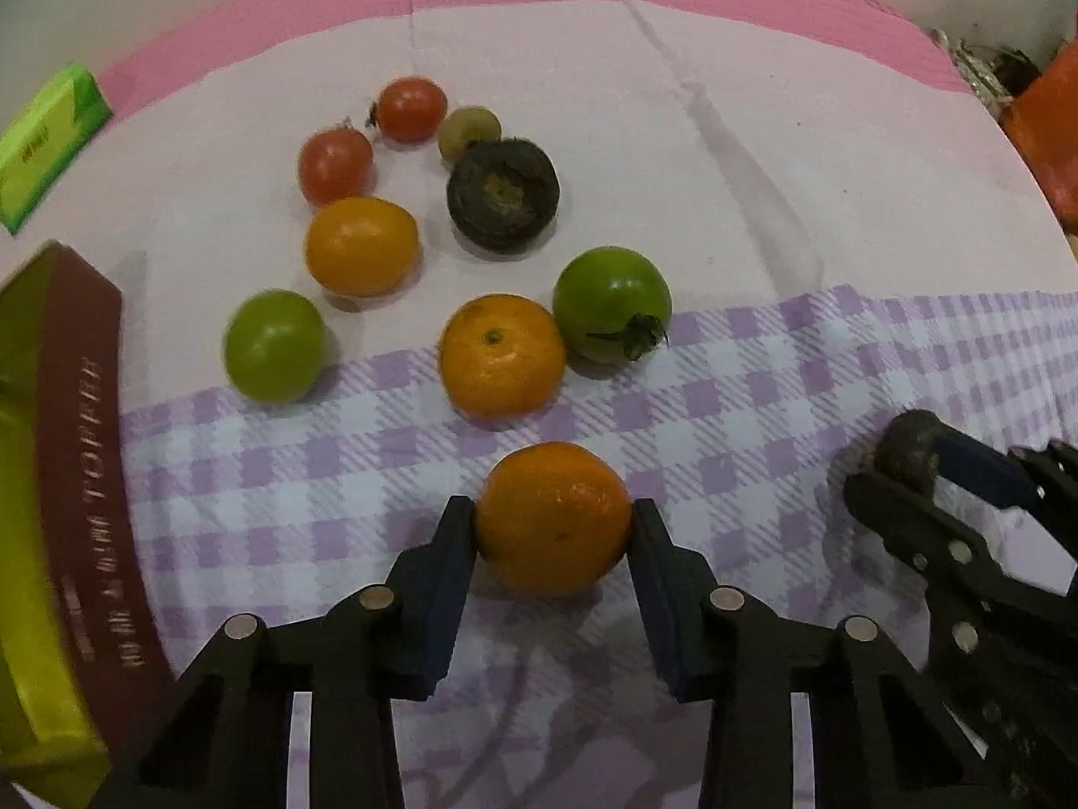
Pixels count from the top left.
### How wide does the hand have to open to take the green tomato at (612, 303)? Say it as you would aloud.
Three centimetres.

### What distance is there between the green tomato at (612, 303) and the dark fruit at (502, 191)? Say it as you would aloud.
Six centimetres.

